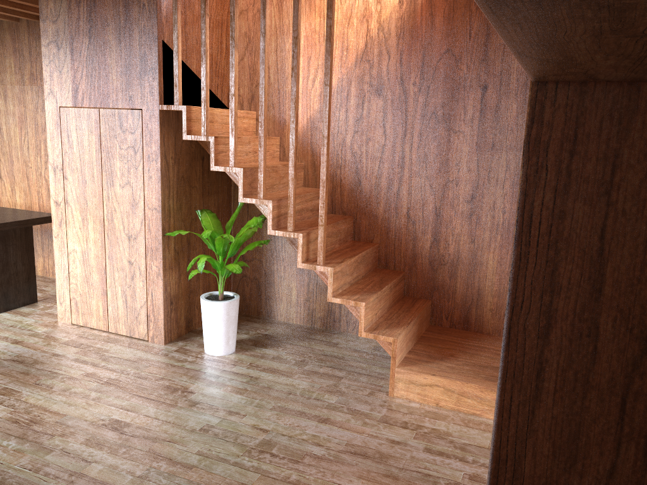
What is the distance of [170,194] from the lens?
369 cm

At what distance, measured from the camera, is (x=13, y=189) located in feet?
17.4

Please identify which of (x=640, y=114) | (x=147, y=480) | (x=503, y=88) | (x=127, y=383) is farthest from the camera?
(x=503, y=88)

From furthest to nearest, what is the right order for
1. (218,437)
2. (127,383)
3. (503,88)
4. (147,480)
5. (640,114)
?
1. (503,88)
2. (127,383)
3. (218,437)
4. (147,480)
5. (640,114)

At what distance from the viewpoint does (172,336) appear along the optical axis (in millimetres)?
3884

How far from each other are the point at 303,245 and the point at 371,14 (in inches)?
64.8

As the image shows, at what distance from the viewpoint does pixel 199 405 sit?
3021mm

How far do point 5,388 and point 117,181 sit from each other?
4.66 feet

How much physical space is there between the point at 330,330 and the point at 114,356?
1.53 metres

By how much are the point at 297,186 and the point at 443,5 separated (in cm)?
153

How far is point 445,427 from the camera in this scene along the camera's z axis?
2.90 m

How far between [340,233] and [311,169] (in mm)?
571

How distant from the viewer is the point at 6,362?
3.45 metres

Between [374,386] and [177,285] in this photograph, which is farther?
[177,285]

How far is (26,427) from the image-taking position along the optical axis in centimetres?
273

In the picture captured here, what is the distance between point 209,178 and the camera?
4069mm

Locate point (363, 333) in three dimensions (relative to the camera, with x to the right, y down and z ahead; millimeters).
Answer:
(177, 505, 3212)

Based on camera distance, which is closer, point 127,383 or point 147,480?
point 147,480

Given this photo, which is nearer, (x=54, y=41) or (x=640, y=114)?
(x=640, y=114)

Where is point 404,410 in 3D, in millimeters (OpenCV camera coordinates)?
(392, 899, 3051)

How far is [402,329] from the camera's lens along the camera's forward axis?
329 centimetres

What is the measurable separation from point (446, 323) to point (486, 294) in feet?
1.14

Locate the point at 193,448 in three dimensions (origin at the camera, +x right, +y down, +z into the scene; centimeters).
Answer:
(-65, 95, 262)
